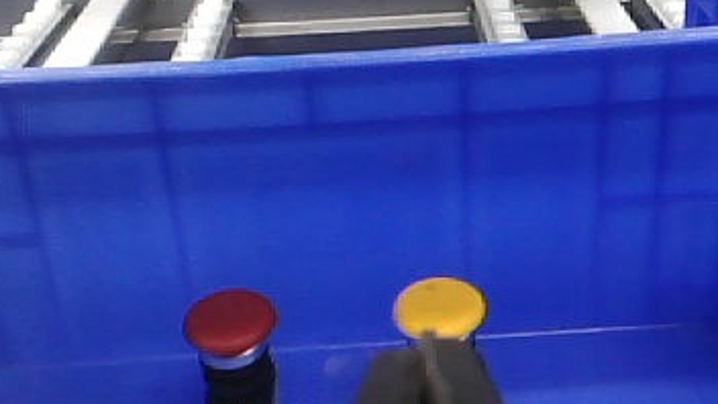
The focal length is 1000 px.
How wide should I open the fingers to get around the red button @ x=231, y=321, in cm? 3.6 centimetres
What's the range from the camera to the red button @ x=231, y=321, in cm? 42.1 centimetres
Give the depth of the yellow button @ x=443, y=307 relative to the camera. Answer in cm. 41.8 centimetres
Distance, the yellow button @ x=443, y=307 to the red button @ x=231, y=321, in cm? 8.9 centimetres
